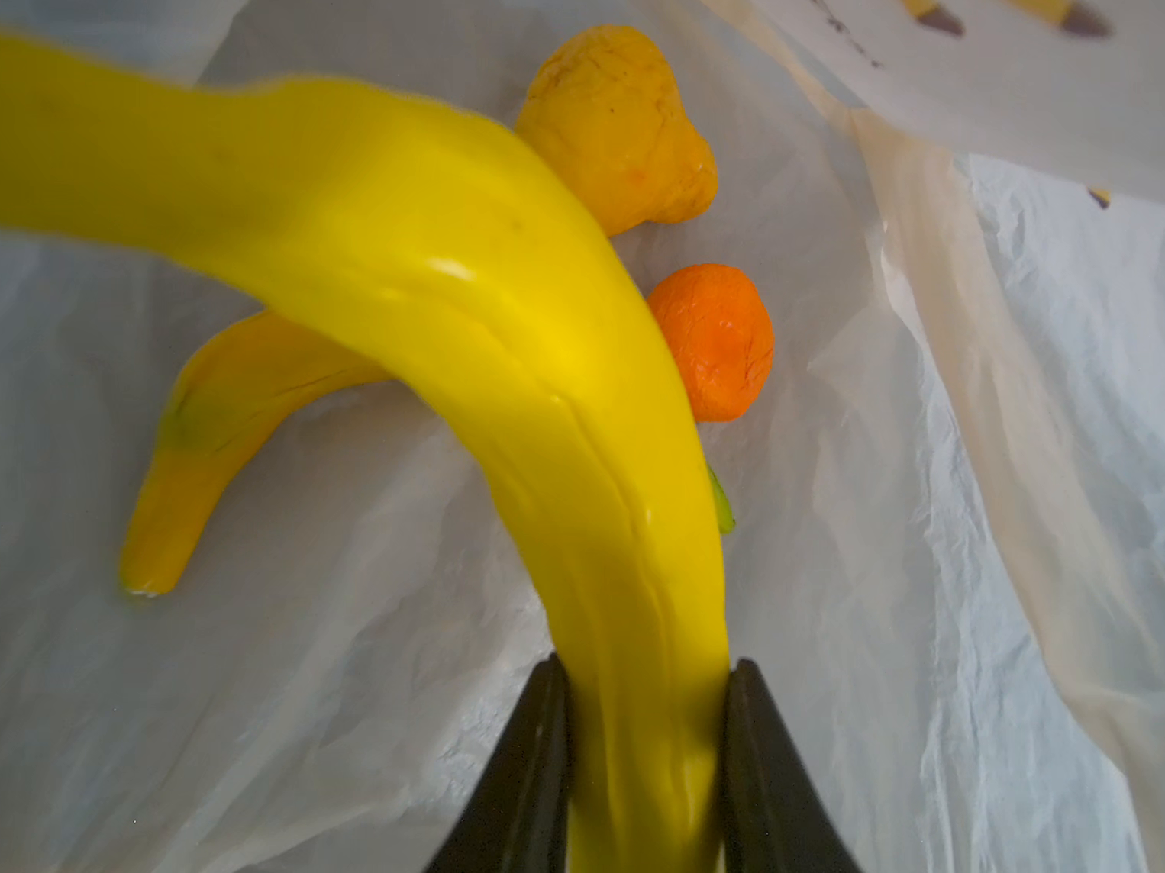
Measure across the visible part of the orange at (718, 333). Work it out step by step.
True size ≈ 5.2 cm
Opposite edges: (691, 267), (748, 408)
Size in the image = √((748 − 691)² + (408 − 267)²) = 152 px
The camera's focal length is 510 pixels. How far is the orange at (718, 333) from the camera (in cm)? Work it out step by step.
Distance = focal length × true size ÷ size in the image = 510 × 5.2 ÷ 152 = 17.4 cm
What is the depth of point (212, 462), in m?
0.140
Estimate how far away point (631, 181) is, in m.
0.162
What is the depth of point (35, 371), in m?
0.133
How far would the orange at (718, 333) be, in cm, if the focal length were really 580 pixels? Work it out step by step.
Distance = focal length × true size ÷ size in the image = 580 × 5.2 ÷ 152 = 19.8 cm
